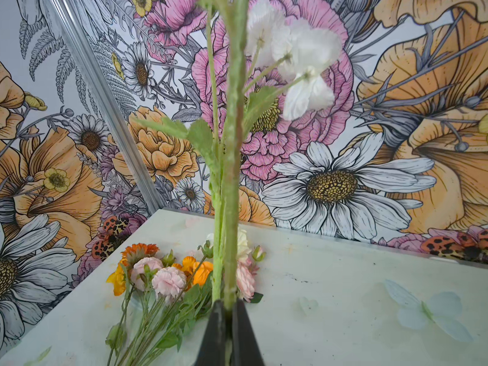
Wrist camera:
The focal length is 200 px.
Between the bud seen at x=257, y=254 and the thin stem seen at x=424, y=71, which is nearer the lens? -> the thin stem
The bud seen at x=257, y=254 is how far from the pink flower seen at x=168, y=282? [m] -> 0.204 metres
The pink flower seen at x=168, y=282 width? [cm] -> 6.2 centimetres
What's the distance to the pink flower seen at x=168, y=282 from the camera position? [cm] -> 43.7 centimetres
